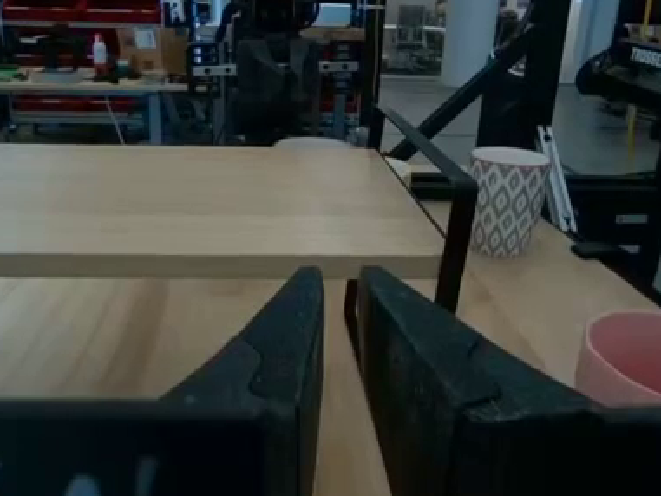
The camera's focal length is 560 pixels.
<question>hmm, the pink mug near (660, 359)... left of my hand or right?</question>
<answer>Right!</answer>
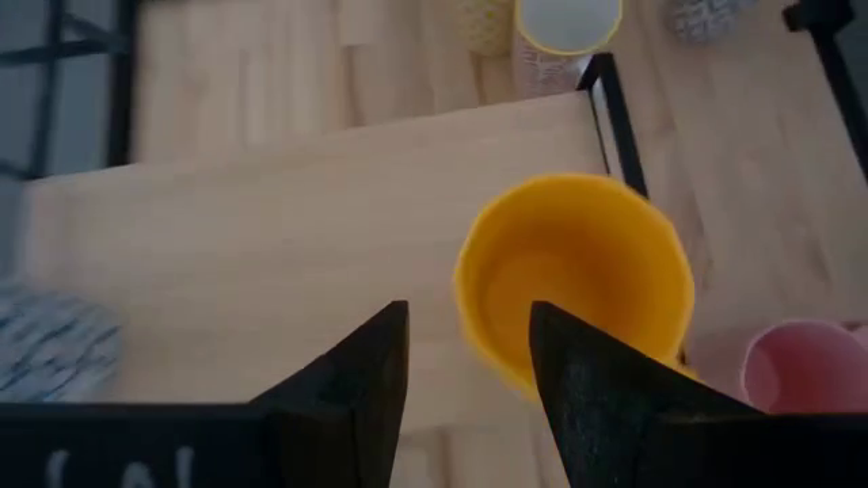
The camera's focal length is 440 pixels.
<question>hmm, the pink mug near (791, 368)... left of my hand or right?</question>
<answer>Right!</answer>
